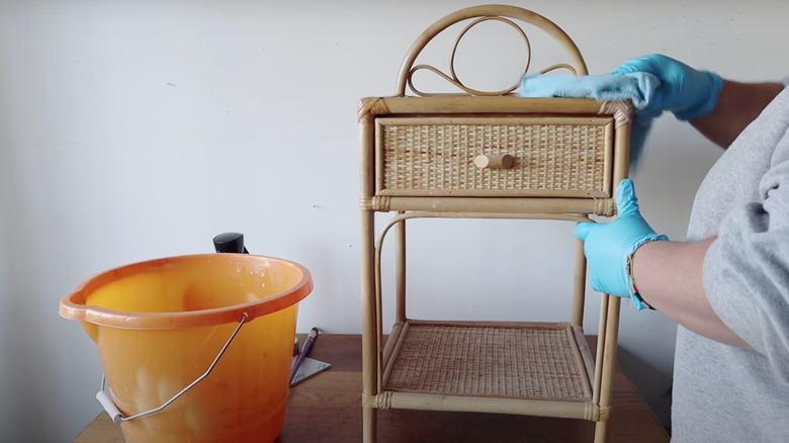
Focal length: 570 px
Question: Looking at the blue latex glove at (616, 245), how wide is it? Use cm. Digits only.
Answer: 10.8

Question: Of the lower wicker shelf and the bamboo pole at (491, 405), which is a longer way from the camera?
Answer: lower wicker shelf

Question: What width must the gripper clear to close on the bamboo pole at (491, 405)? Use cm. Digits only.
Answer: 1.9

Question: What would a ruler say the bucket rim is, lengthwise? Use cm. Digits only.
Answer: 31.3

